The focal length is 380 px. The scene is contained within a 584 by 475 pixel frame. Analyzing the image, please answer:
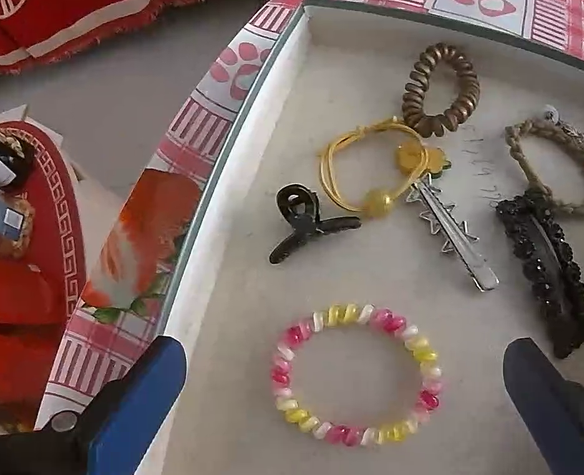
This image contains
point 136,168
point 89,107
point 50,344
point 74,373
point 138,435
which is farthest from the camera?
point 89,107

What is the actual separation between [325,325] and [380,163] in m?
0.082

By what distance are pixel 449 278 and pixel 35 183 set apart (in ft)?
1.980

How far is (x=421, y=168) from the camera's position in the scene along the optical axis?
170 mm

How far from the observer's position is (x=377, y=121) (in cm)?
18.8

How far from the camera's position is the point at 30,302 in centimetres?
39.0

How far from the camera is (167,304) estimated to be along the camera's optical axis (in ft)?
0.503

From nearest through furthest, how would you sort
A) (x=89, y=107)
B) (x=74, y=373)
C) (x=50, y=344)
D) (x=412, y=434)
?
1. (x=412, y=434)
2. (x=74, y=373)
3. (x=50, y=344)
4. (x=89, y=107)

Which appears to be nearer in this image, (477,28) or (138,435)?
(138,435)

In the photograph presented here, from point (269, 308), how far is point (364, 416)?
0.064 metres

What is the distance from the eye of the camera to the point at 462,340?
15.3cm

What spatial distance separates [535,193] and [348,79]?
11.8cm

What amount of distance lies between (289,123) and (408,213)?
0.080m

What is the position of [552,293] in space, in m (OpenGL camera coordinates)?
(0.116, -0.026, -0.143)

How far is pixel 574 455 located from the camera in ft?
0.182

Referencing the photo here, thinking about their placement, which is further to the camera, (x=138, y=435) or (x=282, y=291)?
(x=282, y=291)

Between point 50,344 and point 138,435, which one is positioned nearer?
point 138,435

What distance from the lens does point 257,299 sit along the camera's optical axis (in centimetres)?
17.7

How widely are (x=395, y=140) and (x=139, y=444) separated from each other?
17.0 cm

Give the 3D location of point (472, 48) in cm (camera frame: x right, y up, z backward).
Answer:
(9.6, 10.4, -17.5)

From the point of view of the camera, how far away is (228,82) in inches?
8.68

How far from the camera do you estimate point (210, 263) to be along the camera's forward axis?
177 millimetres

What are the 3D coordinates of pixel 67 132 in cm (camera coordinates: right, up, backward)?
(-68.0, 30.1, -97.7)
